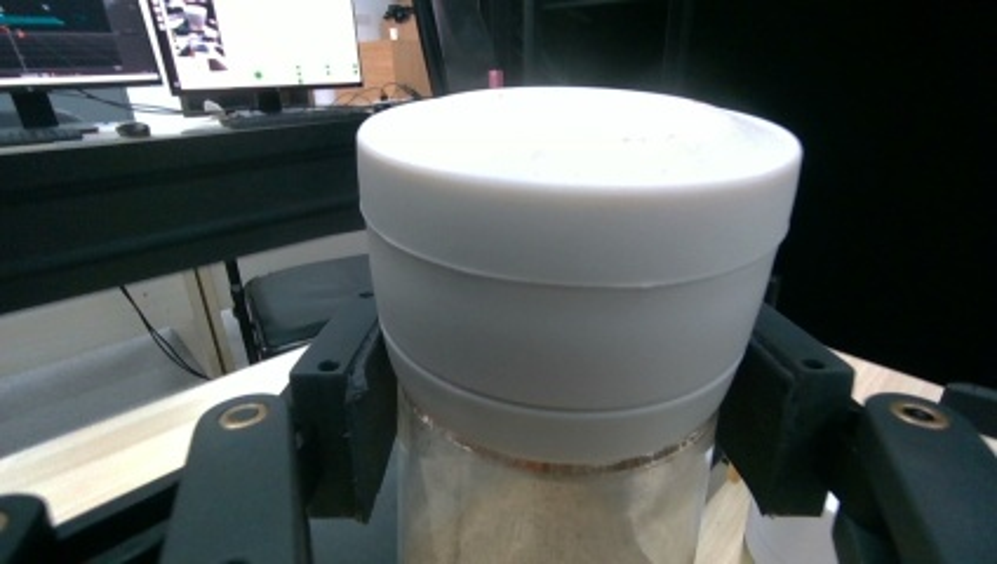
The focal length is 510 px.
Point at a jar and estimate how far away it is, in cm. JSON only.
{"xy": [577, 292], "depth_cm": 5.6}
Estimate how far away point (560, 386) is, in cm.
6.2
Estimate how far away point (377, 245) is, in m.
0.07
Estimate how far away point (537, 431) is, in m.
0.07
